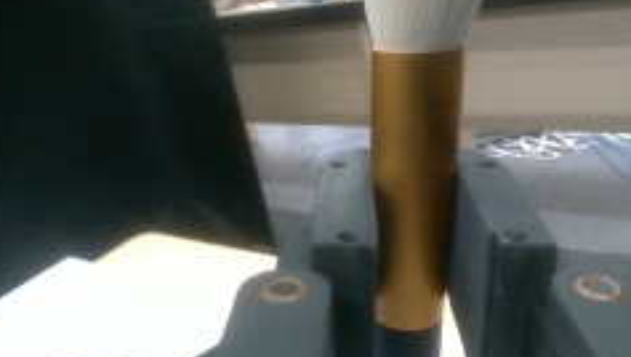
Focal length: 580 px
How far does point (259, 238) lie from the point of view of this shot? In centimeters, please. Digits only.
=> 162.2
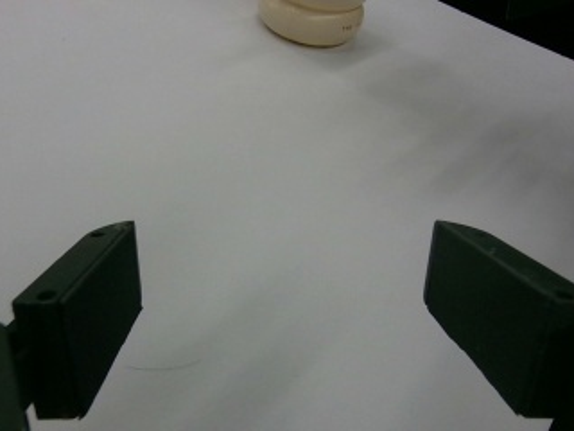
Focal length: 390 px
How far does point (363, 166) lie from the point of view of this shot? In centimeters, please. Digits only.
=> 27.7
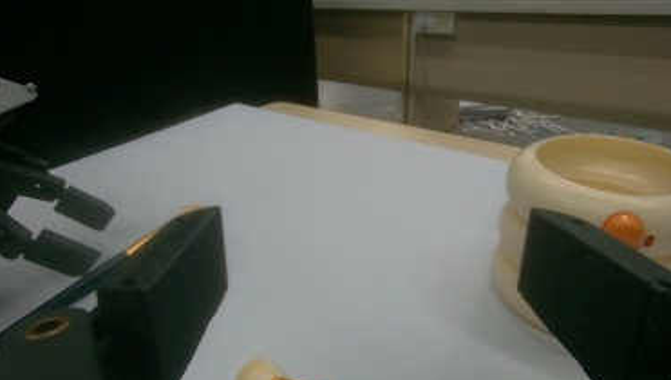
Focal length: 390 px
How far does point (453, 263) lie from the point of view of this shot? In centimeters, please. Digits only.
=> 30.1
